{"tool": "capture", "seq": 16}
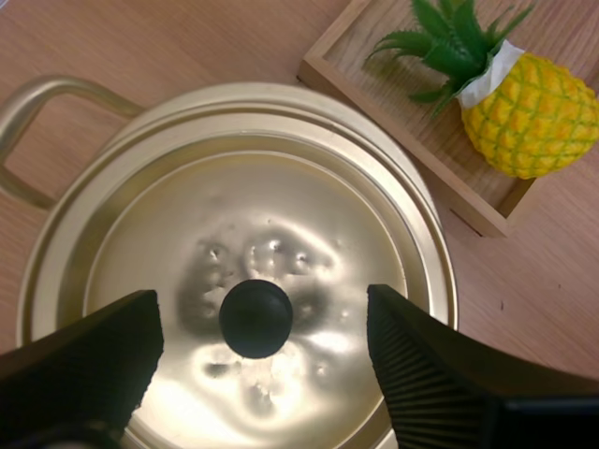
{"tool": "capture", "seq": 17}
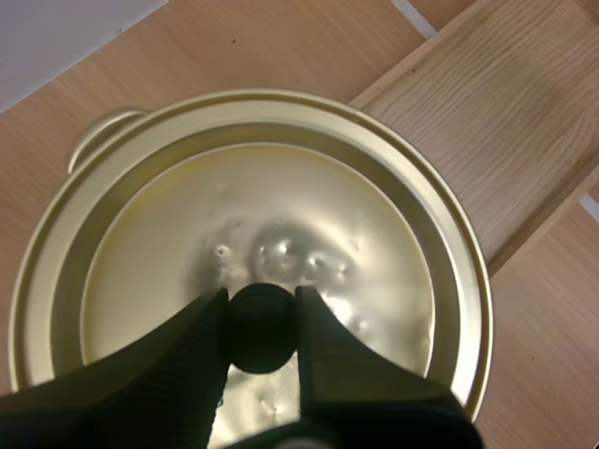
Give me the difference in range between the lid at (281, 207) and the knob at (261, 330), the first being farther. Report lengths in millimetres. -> Roughly 35 mm.
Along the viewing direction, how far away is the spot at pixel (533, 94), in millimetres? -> Roughly 286 mm.
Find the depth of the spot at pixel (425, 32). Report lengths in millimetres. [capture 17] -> Roughly 289 mm.
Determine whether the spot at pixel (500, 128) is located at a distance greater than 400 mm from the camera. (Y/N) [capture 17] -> N.
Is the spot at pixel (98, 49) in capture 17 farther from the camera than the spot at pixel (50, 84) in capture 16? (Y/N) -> Y.
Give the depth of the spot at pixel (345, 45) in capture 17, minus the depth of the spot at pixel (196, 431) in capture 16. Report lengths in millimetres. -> 134 mm.
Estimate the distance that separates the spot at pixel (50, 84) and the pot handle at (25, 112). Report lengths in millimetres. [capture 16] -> Roughly 13 mm.
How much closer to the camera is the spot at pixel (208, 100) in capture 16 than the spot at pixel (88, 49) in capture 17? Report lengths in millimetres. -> 104 mm.
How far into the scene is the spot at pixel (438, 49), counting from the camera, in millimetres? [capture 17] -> Roughly 275 mm.
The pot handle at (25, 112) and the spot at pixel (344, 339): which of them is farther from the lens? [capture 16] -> The spot at pixel (344, 339).
